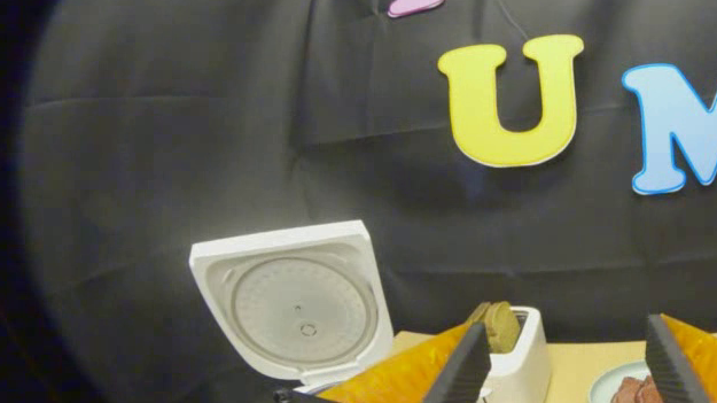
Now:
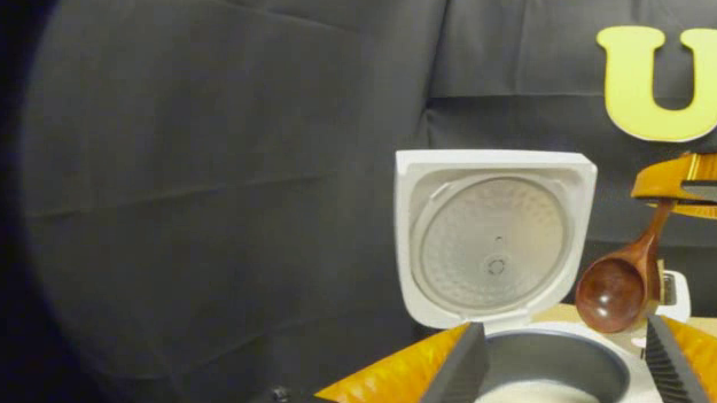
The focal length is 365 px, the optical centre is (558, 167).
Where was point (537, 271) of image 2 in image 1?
[351, 329]
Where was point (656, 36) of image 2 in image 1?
[497, 52]
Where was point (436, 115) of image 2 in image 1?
[307, 164]
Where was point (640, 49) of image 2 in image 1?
[482, 70]
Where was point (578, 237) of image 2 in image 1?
[378, 296]
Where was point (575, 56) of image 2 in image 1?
[423, 86]
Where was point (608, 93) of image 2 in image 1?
[454, 123]
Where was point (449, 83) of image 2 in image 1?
[312, 130]
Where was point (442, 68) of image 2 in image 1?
[305, 116]
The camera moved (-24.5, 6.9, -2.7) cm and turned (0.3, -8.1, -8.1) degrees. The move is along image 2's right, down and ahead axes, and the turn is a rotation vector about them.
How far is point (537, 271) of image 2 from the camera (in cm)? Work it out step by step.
In image 1: (351, 329)
Lens distortion: too large to triangulate
Estimated depth ≈ 49.1 cm
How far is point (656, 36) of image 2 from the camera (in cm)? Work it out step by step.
In image 1: (497, 52)
Lens distortion: too large to triangulate
Estimated depth ≈ 91.0 cm
